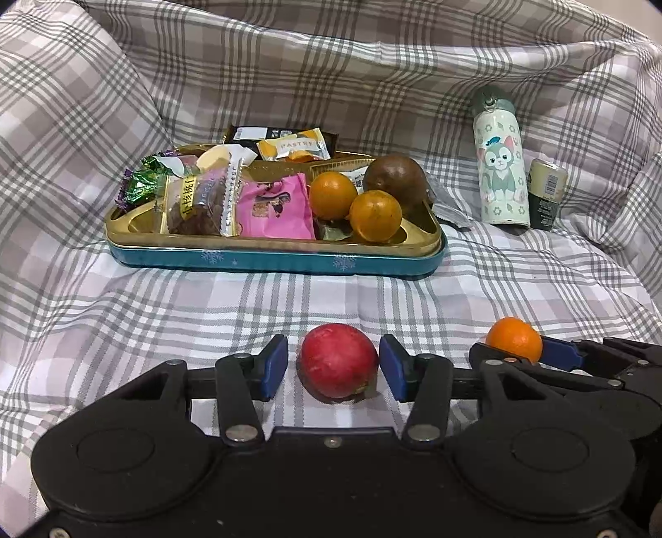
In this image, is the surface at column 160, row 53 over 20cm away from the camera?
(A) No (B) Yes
(B)
